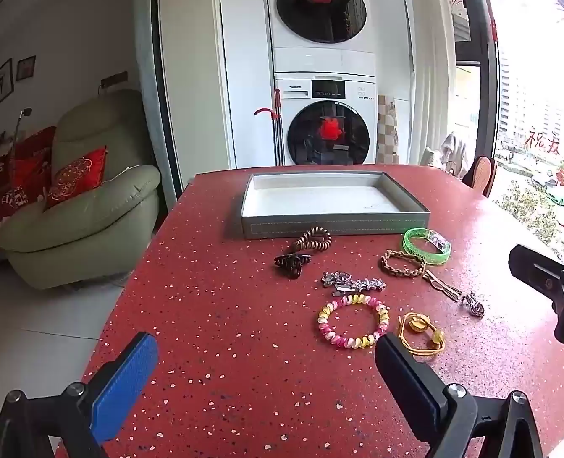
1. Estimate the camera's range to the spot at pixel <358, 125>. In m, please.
Its depth is about 1.416 m.
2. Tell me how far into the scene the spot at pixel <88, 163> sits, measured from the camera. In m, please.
Somewhere near 1.122 m.
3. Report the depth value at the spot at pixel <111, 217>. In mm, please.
That's 883 mm.
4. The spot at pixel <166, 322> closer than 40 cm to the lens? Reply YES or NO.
YES
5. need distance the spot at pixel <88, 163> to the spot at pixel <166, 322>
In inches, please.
Roughly 54.6 in in a straight line.
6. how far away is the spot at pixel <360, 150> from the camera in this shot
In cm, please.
That's 149.4 cm.
